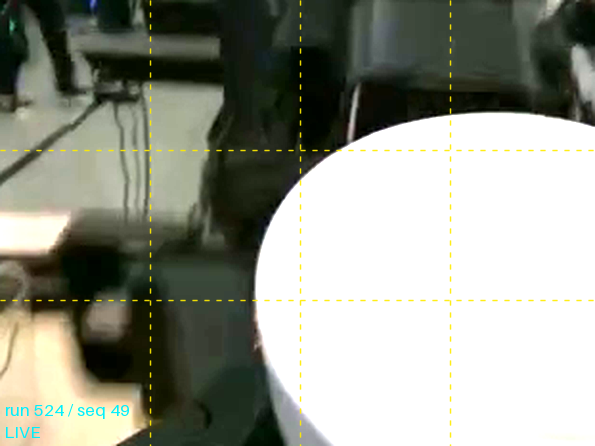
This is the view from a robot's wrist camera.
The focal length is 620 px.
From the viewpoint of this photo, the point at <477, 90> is 14.9 centimeters away.
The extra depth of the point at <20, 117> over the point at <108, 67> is 274.2 centimeters.
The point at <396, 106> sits 15.5 centimeters from the camera.
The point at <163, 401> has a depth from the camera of 16.8 centimeters.
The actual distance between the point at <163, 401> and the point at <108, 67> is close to 83.7 centimeters.
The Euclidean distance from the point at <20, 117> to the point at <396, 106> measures 387.9 centimeters.
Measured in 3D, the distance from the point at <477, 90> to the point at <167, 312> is 9.4 centimeters.
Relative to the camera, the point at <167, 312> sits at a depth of 15.7 centimeters.
